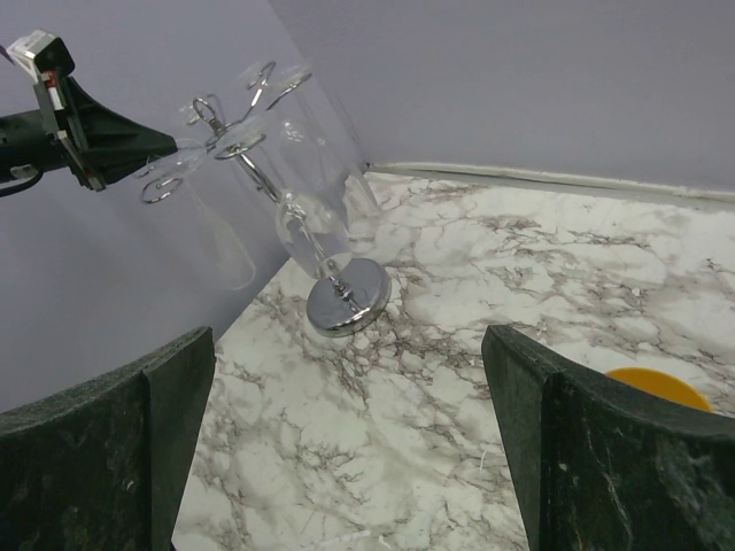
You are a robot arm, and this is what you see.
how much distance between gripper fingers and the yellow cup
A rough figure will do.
248 mm
